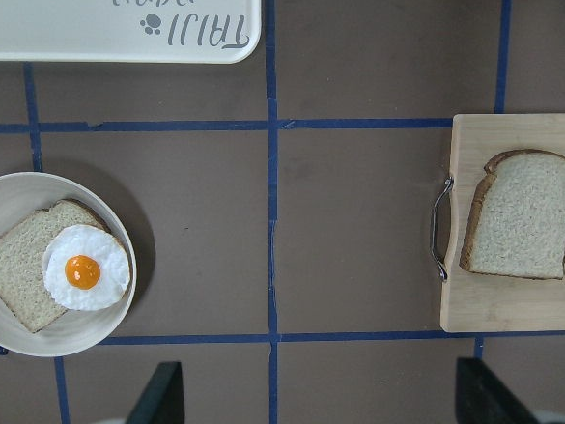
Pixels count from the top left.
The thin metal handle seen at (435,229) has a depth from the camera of 49.2 cm.
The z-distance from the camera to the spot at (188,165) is 47.3 cm.
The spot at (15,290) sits 47.6 cm from the camera.
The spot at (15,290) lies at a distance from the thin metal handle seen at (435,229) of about 45.5 cm.
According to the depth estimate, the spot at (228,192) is 47.9 cm from the camera.
